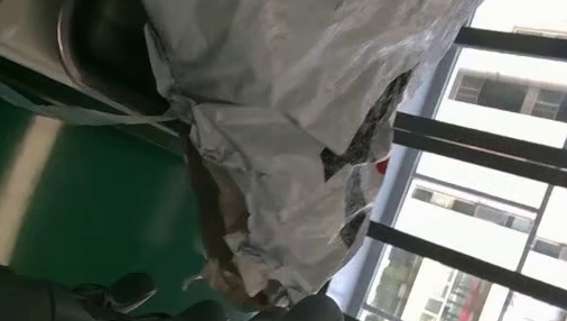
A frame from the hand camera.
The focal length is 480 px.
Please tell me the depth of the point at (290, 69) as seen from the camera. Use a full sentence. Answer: Seen from the camera, the point at (290, 69) lies at a depth of 6 in.
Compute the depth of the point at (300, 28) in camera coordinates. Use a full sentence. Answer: The z-distance from the camera to the point at (300, 28) is 6 in.
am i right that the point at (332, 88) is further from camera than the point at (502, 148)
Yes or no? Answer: No.
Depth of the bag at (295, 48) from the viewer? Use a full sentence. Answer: Along the camera's viewing axis, the bag at (295, 48) is 6 in out.
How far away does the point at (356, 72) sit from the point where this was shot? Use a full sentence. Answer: The point at (356, 72) sits 6 in from the camera.
